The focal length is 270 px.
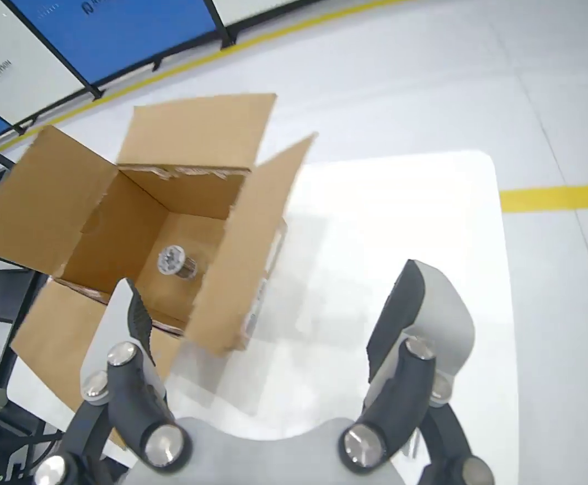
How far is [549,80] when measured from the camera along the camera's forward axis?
1158 mm

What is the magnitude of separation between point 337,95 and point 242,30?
4.192ft

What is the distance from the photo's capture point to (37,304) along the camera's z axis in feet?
1.206

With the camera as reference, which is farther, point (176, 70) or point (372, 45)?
point (176, 70)

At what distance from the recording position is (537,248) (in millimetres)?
903

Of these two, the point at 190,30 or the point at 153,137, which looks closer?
the point at 153,137

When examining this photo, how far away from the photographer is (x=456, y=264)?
1.274ft

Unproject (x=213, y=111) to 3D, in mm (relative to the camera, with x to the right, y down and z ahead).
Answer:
(-131, -207, 418)

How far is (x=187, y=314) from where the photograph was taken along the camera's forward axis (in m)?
0.476

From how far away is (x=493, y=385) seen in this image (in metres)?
0.317

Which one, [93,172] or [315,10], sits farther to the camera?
[315,10]

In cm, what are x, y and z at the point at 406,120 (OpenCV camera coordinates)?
(52.6, -57.0, 127.8)

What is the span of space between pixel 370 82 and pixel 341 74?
20.0 centimetres

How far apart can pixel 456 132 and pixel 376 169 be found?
0.946 metres

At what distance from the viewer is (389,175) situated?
18.85 inches

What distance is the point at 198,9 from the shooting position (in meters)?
1.892

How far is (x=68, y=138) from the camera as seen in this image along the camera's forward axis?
1.362 ft

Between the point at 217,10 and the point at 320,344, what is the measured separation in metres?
2.510

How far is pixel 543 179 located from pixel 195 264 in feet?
4.122

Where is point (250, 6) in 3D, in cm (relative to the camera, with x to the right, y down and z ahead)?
(-32.5, -174.1, 189.2)

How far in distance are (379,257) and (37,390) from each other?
2.376ft

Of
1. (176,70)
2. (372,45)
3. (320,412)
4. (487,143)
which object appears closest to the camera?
(320,412)

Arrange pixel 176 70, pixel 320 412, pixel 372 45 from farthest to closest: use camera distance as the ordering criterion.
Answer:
1. pixel 176 70
2. pixel 372 45
3. pixel 320 412
